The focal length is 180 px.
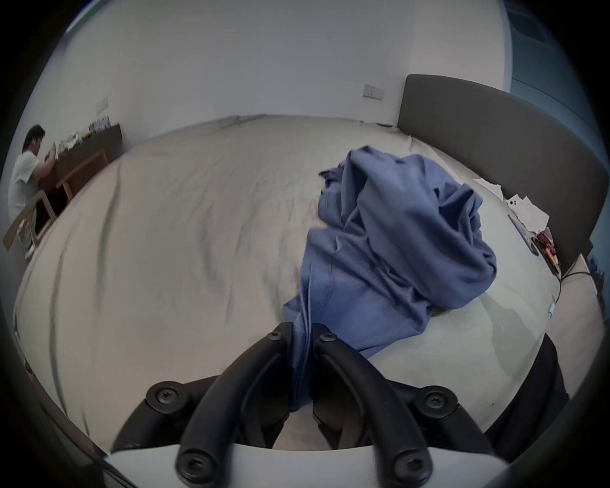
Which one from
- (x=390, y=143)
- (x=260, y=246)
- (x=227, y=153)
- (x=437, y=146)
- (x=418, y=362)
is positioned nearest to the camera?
(x=418, y=362)

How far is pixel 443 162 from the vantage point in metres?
0.56

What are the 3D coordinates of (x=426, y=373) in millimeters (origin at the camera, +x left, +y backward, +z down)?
(-99, -101, 105)

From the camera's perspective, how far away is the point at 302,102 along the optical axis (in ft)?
3.29

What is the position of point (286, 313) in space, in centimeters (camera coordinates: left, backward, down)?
(1.4, -12.8, 5.1)

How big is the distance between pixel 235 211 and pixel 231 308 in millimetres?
135

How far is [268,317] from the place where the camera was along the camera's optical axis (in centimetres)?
13.5

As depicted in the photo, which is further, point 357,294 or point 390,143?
point 390,143

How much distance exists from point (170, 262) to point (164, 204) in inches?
5.63

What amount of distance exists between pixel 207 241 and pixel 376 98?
1.52 m

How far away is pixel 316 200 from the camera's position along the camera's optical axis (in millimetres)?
253

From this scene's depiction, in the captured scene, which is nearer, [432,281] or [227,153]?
[432,281]

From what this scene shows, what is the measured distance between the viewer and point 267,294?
15.0cm

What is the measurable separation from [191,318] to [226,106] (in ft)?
4.45

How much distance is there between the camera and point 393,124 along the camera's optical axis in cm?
115.9

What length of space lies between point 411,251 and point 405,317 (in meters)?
0.06

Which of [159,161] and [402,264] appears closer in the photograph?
[402,264]

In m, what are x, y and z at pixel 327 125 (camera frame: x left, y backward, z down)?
(-0.112, -0.787, -0.611)

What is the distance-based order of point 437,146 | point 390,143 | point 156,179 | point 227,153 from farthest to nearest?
point 437,146 → point 390,143 → point 227,153 → point 156,179

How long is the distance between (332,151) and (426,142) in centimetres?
95.3

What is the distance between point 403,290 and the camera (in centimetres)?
13.6

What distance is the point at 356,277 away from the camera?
148 millimetres

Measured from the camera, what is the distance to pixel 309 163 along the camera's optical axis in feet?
1.18
